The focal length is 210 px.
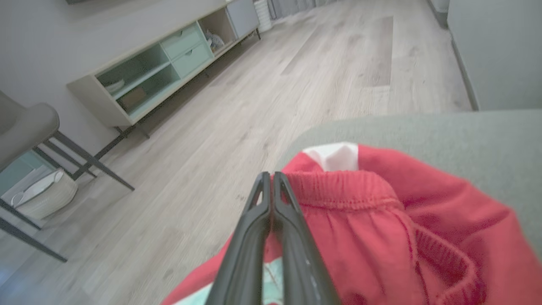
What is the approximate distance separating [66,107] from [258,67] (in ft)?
4.734

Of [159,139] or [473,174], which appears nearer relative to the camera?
[473,174]

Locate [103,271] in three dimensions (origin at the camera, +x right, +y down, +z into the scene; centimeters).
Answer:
(-64.0, 42.1, 76.2)

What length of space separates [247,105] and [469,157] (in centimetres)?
126.3

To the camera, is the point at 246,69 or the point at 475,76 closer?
the point at 475,76

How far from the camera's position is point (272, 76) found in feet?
5.137

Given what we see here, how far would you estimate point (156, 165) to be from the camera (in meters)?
1.197

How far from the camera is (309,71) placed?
1414 mm

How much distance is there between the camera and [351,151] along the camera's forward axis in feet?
0.471

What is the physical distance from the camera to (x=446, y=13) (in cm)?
120.5

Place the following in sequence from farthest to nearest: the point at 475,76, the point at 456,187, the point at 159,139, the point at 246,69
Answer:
the point at 246,69 → the point at 159,139 → the point at 475,76 → the point at 456,187

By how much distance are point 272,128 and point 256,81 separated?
69.8cm

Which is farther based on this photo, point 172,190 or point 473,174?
point 172,190

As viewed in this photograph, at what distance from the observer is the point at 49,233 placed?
1060 mm

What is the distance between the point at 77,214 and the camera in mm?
1101

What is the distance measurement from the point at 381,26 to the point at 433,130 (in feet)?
6.024

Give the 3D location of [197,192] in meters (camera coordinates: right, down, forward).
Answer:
(-0.325, 0.138, 0.915)

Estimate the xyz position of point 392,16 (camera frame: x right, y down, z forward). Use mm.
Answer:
(1019, -1220, 1681)

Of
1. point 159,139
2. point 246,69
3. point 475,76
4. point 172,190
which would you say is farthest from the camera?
point 246,69

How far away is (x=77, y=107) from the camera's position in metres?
1.395

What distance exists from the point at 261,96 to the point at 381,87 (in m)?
0.718

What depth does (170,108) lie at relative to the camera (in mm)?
1841

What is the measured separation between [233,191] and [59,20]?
1650mm
